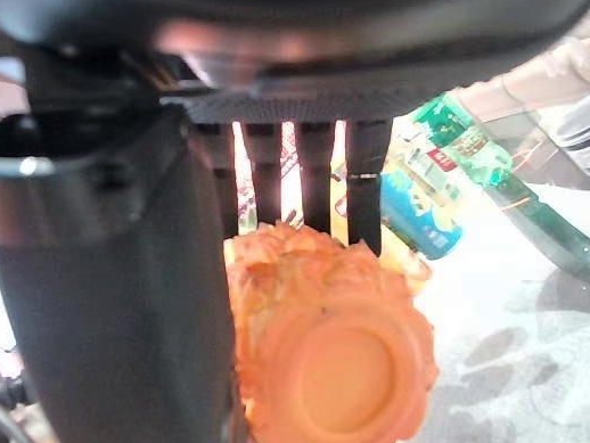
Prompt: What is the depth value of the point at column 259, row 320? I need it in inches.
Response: 3.3 inches

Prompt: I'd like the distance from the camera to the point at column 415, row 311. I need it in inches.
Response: 4.0 inches

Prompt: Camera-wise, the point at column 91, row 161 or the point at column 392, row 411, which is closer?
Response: the point at column 91, row 161

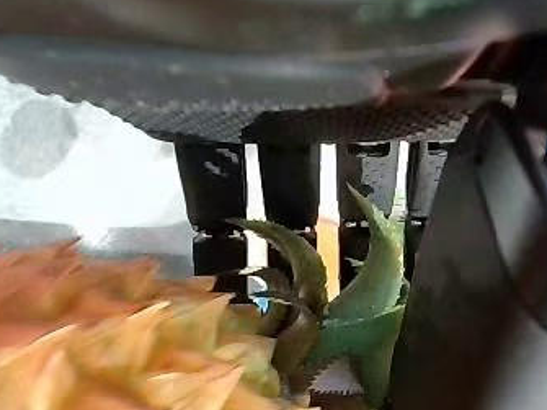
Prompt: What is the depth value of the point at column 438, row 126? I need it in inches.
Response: 3.3 inches

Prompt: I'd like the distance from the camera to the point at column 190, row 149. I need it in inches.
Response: 5.0 inches

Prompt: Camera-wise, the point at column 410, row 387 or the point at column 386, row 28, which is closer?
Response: the point at column 386, row 28

